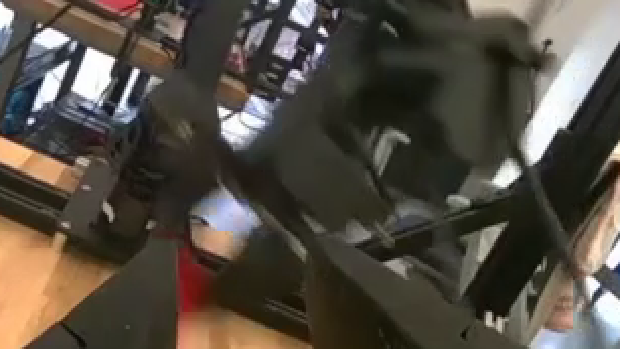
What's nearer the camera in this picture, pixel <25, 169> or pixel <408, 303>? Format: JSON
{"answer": "pixel <408, 303>"}
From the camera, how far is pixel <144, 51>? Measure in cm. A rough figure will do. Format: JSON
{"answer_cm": 176}
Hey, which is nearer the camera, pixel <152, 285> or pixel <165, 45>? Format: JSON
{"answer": "pixel <152, 285>"}
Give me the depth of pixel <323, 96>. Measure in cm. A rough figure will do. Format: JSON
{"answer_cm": 39}
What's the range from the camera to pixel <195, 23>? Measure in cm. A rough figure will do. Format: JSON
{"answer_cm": 59}
